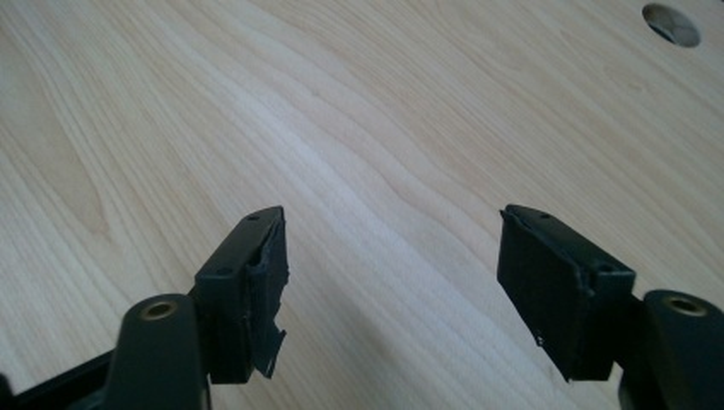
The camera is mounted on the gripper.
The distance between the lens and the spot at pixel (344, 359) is 13.8 cm.
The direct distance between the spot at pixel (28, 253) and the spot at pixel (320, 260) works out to 10.6 cm.
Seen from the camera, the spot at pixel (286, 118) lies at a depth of 18.0 cm.
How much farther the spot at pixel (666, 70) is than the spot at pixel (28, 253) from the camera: 12.7 cm.
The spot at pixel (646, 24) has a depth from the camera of 28.2 cm.
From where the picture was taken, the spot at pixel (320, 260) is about 15.3 cm away.
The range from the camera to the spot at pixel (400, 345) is 14.4 cm.
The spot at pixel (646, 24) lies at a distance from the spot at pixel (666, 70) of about 4.8 cm.
